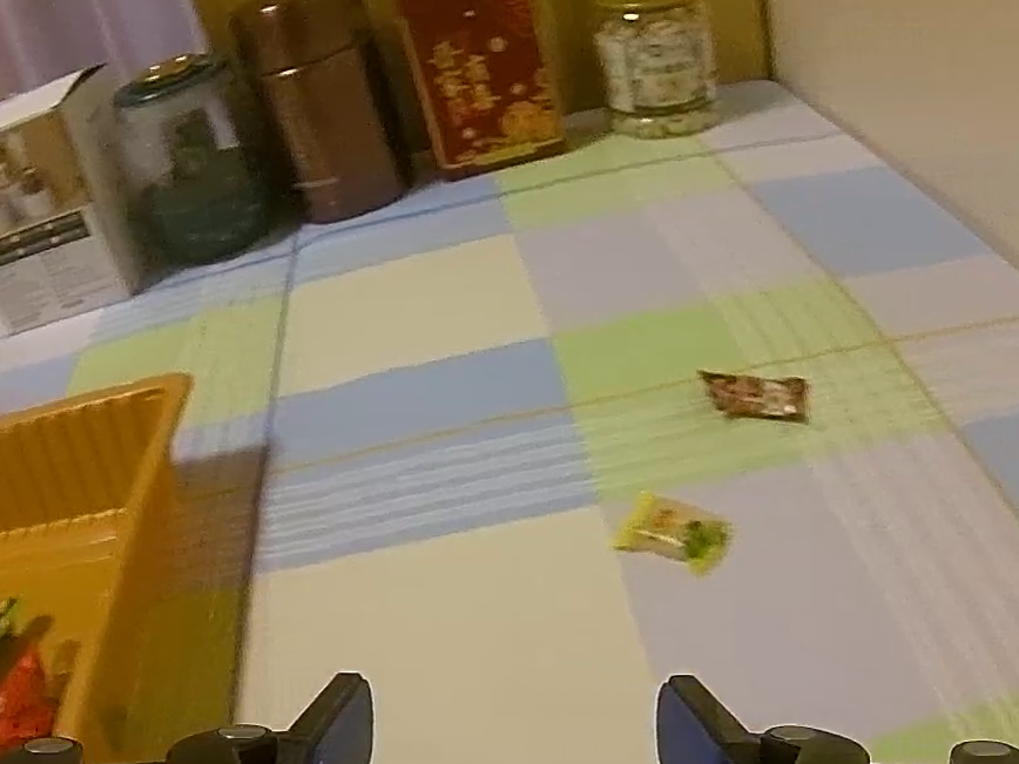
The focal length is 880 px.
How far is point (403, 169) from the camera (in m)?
0.704
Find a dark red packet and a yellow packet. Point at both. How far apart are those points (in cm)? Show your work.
Dark red packet: pixel (755, 394), depth ≈ 41.4 cm
Yellow packet: pixel (673, 532), depth ≈ 37.3 cm
Offset across the image ≈ 8.0 cm
Depth offset = 41.4 - 37.3 = 4.1 cm
Distance = sqrt(offset across the image^2 + depth offset^2) = sqrt(8.0^2 + 4.1^2) = 9.0 cm
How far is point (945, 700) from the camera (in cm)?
28.6
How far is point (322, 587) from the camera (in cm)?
39.5
